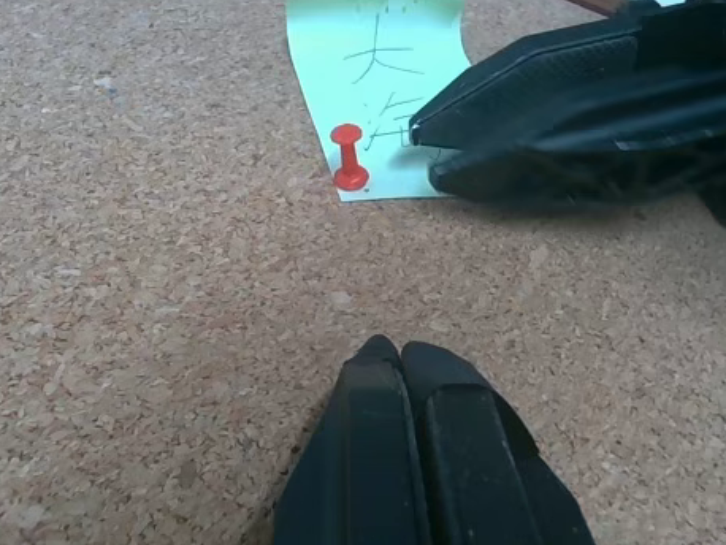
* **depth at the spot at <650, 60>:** 14.0 centimetres
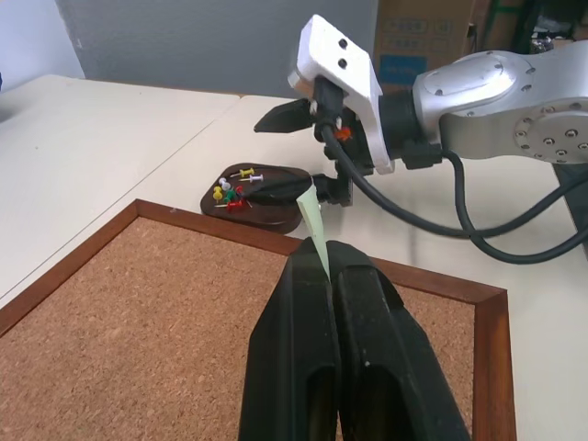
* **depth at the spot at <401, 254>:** 26.7 centimetres
